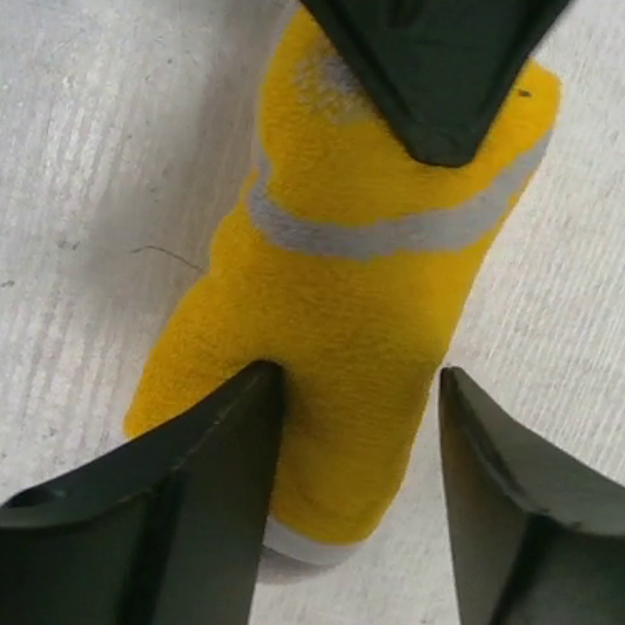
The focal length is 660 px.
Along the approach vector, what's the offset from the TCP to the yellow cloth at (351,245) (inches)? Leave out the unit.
0.4
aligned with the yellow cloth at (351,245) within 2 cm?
No.
